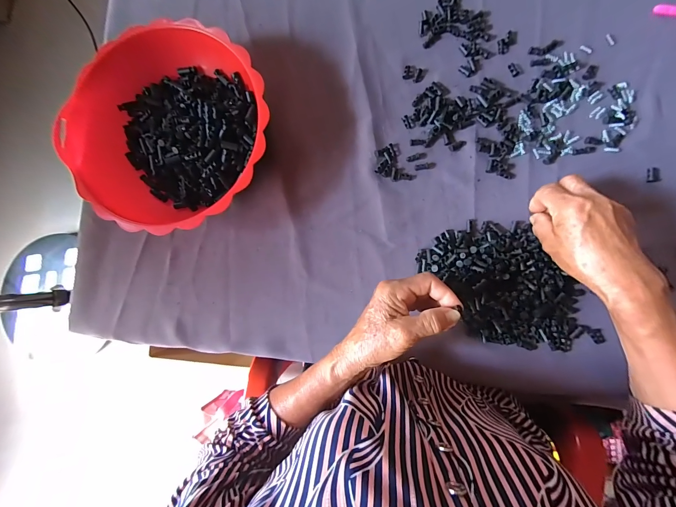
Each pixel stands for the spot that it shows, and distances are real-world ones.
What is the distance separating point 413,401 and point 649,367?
0.687 feet

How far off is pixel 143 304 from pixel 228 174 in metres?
0.223

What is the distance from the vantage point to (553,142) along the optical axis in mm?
358

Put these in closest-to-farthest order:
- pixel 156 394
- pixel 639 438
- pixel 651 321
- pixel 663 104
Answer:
pixel 651 321 < pixel 639 438 < pixel 663 104 < pixel 156 394

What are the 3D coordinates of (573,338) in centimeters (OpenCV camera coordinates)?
(27.4, 9.9, 35.0)

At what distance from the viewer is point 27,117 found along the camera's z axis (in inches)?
48.57

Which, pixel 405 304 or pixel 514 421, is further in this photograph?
pixel 514 421

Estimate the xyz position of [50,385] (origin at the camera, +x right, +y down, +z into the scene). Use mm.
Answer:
(-1077, 495, 1130)

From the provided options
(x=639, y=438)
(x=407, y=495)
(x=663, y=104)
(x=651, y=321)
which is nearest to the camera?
(x=407, y=495)

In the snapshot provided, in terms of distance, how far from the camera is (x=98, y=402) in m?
1.357

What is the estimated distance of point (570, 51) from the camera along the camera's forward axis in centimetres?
36.7

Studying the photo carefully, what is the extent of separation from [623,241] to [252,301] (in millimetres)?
394

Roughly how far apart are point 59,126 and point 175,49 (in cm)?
16.0

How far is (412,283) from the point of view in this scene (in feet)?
0.914

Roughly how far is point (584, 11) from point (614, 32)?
1.69 inches

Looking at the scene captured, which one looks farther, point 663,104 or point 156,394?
point 156,394

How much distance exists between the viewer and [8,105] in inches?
45.50

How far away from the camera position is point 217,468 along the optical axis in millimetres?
280

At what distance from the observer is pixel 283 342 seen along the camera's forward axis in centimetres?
38.9

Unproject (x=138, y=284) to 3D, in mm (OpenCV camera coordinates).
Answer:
(-277, 43, 417)

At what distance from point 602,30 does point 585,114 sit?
0.351 ft

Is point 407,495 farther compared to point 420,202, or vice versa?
point 420,202

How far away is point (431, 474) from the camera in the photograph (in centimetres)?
20.5
